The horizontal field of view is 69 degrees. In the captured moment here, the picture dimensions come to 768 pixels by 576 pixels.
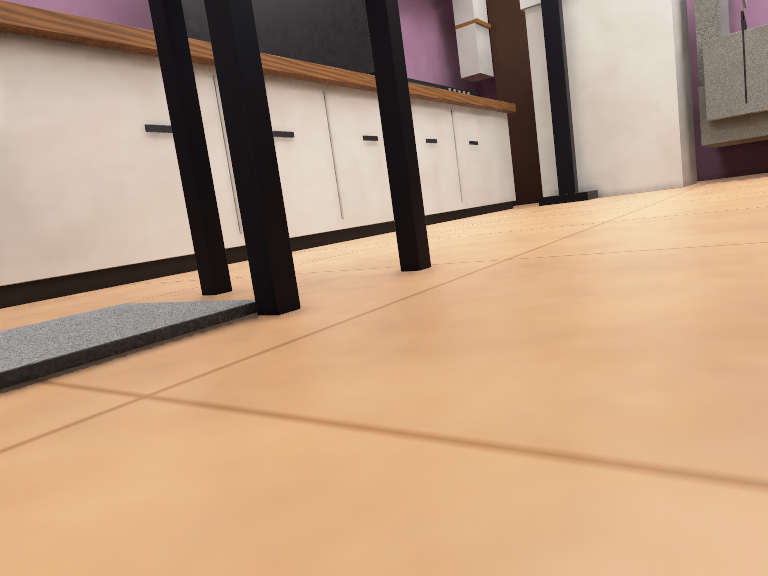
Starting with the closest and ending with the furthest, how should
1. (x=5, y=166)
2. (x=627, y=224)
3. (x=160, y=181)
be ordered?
(x=627, y=224)
(x=5, y=166)
(x=160, y=181)

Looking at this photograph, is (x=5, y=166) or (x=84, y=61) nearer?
(x=5, y=166)

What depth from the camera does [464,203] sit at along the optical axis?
10.046ft

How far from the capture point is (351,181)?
225.9 cm

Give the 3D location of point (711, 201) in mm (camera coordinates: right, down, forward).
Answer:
(910, -240, 1550)

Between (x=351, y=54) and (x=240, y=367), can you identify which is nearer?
(x=240, y=367)

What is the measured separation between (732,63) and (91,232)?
128.03 inches

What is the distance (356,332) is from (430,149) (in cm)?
243.9

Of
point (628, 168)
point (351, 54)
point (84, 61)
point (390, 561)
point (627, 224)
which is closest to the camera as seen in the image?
point (390, 561)

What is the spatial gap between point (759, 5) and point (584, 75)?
1.437m

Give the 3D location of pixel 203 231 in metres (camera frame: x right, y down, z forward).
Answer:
(-0.289, -0.090, 0.893)

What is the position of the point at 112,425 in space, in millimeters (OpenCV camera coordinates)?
(-151, 77, 311)

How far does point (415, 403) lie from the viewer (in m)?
0.279

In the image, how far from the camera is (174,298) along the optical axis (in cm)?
94.7

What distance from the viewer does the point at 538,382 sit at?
0.935ft

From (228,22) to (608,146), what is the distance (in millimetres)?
3169

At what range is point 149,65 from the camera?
60.87 inches

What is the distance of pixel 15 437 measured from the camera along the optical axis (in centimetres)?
31.4

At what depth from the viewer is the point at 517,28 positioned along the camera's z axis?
4142 mm

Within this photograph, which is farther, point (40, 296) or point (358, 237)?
point (358, 237)

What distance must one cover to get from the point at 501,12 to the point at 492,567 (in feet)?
15.258

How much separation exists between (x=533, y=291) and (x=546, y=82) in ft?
10.753

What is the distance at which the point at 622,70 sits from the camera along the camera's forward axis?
3.191m
